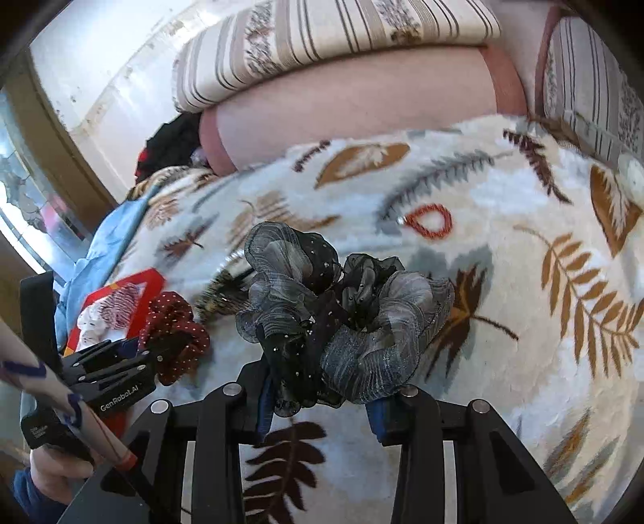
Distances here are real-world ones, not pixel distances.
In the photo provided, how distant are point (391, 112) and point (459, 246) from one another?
1.169 ft

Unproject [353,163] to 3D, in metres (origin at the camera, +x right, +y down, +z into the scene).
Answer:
(0.053, -0.171, 0.340)

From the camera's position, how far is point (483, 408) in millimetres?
61

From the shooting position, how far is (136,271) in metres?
0.383

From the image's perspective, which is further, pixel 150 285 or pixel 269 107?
pixel 269 107

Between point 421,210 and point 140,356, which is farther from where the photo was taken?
point 421,210

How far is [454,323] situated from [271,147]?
511 millimetres

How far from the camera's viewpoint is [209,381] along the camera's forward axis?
0.651 feet

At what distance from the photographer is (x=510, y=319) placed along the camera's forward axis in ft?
0.469

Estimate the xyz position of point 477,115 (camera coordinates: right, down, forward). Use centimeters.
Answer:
(32.2, -32.9, 33.7)

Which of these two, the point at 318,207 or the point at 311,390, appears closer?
the point at 311,390

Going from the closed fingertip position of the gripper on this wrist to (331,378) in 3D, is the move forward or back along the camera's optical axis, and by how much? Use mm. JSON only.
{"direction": "back", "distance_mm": 52}

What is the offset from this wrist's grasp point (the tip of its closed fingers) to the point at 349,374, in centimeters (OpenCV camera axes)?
(0.9, -0.6, -5.5)

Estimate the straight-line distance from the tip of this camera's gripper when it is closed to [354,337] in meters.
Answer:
0.053

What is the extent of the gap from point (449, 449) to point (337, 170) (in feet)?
1.152

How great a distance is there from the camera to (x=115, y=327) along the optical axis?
0.257m

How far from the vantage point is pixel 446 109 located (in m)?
0.354

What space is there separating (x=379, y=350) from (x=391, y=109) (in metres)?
0.490

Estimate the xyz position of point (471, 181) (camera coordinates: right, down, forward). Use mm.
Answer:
(184, -117, 238)

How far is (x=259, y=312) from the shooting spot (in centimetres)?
10.0

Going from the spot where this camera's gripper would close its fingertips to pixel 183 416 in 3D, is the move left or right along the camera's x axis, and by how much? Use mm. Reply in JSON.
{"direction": "left", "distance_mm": 46}

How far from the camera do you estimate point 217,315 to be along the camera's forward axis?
0.811 ft

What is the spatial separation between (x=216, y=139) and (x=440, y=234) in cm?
55.7

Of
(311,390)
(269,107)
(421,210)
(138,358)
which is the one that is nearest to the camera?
(311,390)

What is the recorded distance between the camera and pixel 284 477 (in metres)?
0.128

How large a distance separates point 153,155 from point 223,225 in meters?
0.620

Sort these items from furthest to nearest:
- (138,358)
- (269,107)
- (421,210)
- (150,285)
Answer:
(269,107) → (150,285) → (421,210) → (138,358)
